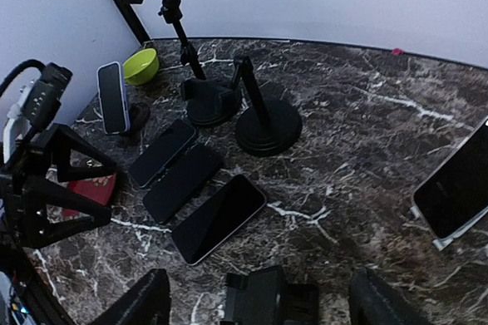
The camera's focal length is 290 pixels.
Operator: Relative to the gripper's current aim, how far over and up or down is the black phone stand at (267,308) (m)?
Robot: 0.007 meters right and 0.124 meters down
Operator: The black phone stand at (267,308) — how far ahead of the fingertips along the approach axis (m)?
Robot: Roughly 0.063 meters
